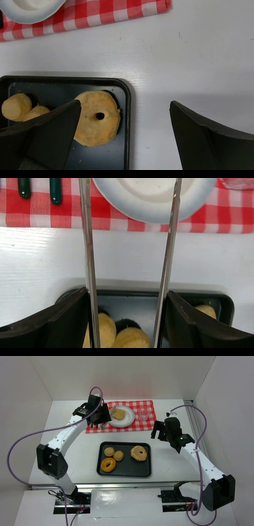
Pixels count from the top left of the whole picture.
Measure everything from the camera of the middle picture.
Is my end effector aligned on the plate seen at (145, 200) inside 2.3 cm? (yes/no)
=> No.
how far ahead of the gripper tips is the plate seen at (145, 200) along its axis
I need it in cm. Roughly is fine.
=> Roughly 19 cm.
